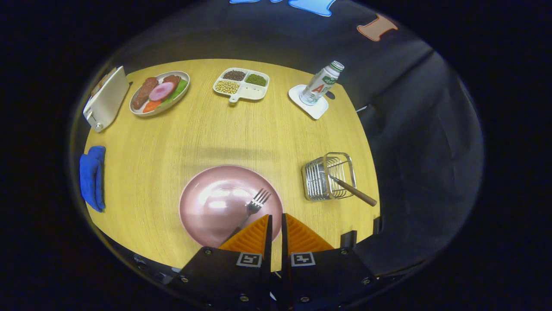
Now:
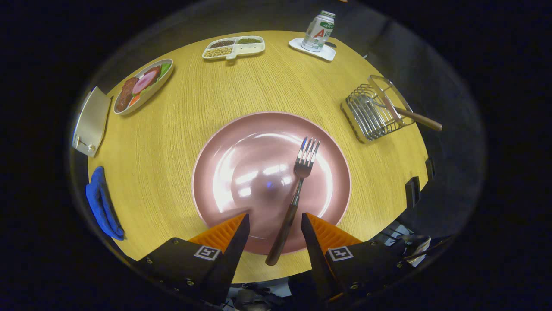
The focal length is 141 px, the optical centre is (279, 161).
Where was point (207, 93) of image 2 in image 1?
[206, 130]
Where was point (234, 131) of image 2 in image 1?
[216, 171]
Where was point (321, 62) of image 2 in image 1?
[307, 120]
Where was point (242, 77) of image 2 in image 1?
[236, 124]
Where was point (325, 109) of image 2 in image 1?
[287, 168]
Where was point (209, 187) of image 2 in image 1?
[189, 203]
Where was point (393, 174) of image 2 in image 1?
[329, 226]
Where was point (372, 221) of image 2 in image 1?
hidden
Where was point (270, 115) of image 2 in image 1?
[242, 167]
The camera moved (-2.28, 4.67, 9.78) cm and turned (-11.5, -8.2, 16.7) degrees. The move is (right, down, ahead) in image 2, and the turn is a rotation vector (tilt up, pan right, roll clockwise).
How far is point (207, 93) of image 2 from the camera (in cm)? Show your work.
Same point in image 1: (206, 130)
Lens distortion: too large to triangulate
Depth by eye ≈ 20.9 cm
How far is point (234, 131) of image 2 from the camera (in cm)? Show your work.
Same point in image 1: (216, 171)
Lens distortion: too large to triangulate
Depth by eye ≈ 18.1 cm
